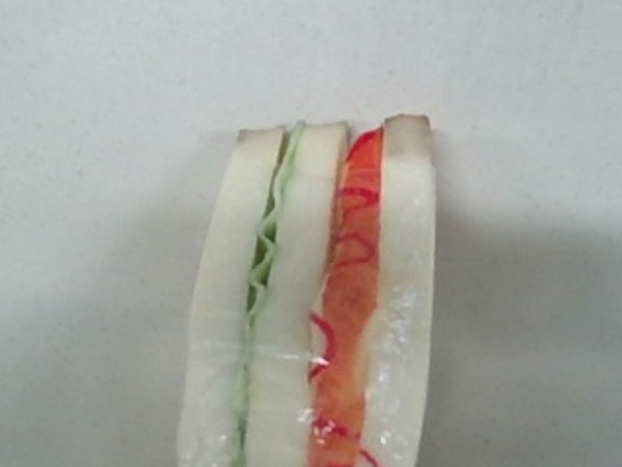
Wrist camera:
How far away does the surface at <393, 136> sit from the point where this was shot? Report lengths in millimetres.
approx. 185 millimeters

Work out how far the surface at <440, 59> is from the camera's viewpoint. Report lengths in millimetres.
approx. 194 millimeters

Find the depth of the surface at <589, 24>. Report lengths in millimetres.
approx. 191 millimeters

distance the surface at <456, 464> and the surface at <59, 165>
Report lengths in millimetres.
approx. 135 millimeters

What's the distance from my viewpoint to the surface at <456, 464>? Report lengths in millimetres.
approx. 211 millimeters

